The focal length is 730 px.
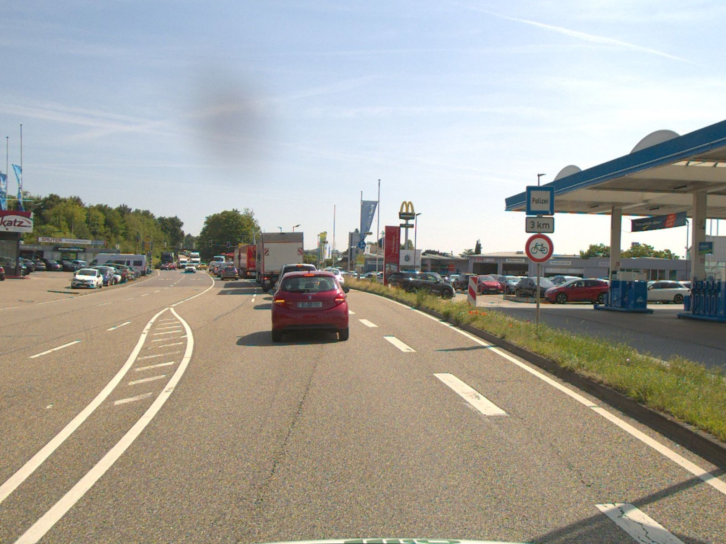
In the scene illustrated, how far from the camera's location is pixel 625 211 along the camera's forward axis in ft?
135

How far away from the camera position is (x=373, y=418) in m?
7.45

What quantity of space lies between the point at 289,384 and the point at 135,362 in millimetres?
4042

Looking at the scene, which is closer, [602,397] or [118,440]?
[118,440]

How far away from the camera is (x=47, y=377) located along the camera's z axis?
10.9 meters

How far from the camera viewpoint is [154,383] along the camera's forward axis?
10215mm

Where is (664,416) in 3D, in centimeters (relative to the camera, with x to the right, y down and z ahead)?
(291, 133, 706)

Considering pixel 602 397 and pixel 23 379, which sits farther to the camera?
pixel 23 379

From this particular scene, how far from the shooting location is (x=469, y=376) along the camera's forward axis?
10.4m

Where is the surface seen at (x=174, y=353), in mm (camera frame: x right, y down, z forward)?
(-3556, 1471, 13866)

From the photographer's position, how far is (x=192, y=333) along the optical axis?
60.2 feet

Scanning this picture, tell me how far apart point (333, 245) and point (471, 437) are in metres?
71.7

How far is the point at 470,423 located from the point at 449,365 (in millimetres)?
4186

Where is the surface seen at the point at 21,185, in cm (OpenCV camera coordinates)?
(-2815, -679, 6030)

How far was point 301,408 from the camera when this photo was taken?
26.7 feet

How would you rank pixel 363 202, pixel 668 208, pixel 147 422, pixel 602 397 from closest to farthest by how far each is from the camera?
pixel 147 422, pixel 602 397, pixel 668 208, pixel 363 202

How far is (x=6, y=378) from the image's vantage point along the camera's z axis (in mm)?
10849

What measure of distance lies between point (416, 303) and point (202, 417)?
2184 cm

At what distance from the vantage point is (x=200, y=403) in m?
8.48

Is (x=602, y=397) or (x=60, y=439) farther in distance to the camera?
(x=602, y=397)

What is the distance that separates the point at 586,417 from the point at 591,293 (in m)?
41.8

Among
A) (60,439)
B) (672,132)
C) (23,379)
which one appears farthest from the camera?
(672,132)

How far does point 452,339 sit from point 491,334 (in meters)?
0.84
